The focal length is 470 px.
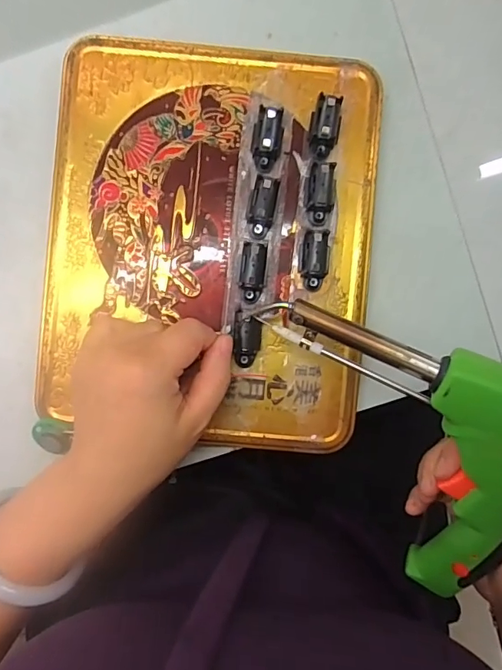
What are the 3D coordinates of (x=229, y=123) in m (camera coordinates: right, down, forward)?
(-0.013, -0.127, 0.285)

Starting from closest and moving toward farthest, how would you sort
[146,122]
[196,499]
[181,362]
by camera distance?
[181,362], [146,122], [196,499]

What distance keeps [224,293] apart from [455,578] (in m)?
0.21

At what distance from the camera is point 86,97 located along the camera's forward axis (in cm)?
28.4

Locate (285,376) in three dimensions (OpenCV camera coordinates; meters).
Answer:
(0.021, 0.025, 0.285)

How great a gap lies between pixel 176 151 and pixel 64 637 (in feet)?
0.84

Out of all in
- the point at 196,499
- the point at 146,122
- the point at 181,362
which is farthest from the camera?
the point at 196,499

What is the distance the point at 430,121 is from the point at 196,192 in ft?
0.51

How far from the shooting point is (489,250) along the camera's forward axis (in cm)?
30.2

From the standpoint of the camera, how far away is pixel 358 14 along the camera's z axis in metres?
0.30

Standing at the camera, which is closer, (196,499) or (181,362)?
(181,362)

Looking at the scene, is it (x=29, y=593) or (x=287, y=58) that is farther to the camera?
(x=287, y=58)

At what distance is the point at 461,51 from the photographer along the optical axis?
304 mm

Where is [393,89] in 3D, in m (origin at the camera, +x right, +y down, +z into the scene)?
(0.091, -0.156, 0.302)

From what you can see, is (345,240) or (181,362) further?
(345,240)

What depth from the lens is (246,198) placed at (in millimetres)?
284

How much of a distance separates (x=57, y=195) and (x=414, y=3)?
0.26 meters

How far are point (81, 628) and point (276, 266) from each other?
207mm

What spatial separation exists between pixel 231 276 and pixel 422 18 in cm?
20.7

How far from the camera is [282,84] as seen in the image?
0.938 ft

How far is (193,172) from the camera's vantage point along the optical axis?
28.5 cm

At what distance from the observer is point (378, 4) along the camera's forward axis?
30.3 cm

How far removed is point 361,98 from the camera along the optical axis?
0.29 m
